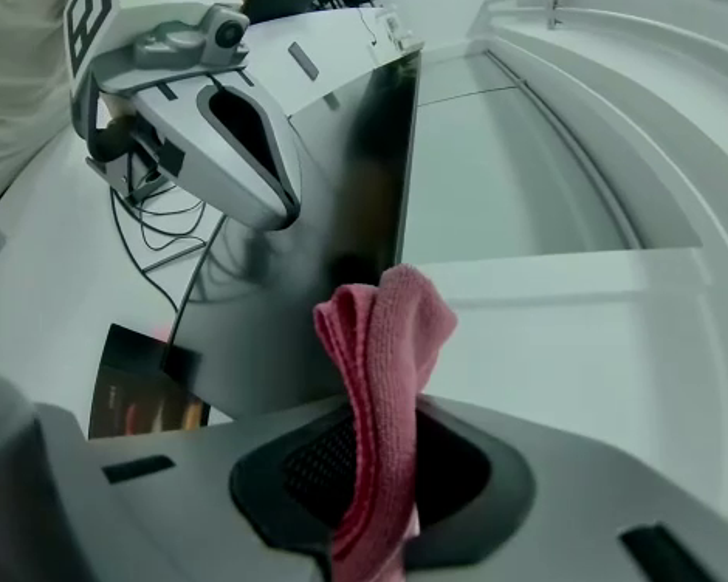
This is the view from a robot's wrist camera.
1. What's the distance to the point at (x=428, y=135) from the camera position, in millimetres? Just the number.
1188
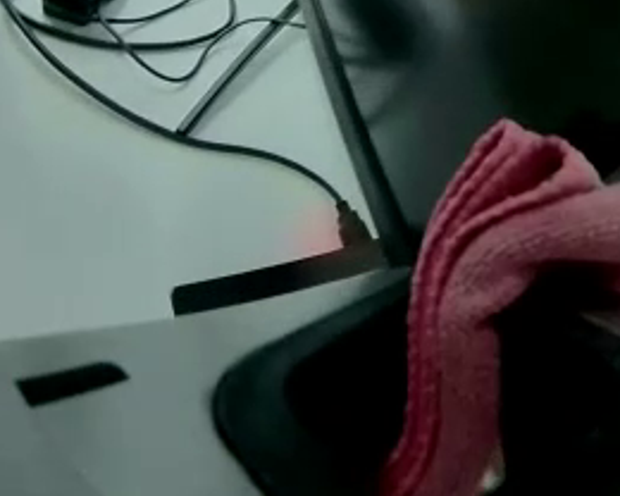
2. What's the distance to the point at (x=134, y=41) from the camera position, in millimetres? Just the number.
268
